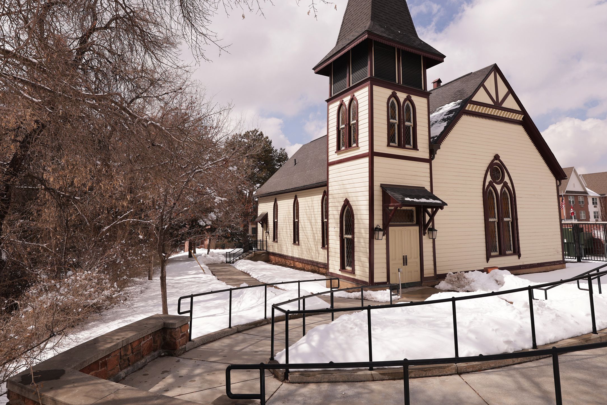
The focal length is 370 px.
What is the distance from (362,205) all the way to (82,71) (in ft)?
30.6

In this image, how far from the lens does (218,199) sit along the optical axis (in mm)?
18034

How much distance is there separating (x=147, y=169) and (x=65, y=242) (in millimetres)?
5590

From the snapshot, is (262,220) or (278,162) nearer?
(262,220)

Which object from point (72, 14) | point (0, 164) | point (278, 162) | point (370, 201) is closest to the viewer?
point (72, 14)

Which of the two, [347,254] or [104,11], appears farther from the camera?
[347,254]

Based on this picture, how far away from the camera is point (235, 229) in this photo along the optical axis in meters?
34.4

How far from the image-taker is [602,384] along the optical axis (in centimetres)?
447

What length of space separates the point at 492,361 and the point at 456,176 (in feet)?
36.7

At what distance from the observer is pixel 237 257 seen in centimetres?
2994

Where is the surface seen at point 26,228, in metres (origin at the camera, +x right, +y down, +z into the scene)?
(-9.23, 0.85, 12.85)

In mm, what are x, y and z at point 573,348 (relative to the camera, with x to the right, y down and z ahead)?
(2227, 1195, 2962)

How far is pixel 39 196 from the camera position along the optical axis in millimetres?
11612

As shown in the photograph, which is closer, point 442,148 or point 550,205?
point 442,148

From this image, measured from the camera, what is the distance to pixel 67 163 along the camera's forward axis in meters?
9.22

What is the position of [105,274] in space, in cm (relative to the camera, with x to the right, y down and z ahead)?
(-777, 280, 1506)

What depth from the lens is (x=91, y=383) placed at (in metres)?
4.29

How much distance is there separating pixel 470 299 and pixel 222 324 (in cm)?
635

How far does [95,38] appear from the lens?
23.0 feet

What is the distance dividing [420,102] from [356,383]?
1202 cm

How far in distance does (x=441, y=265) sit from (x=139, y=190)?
1107 centimetres

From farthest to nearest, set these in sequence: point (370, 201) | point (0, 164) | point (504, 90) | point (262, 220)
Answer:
point (262, 220), point (504, 90), point (370, 201), point (0, 164)

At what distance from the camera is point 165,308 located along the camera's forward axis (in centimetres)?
1234
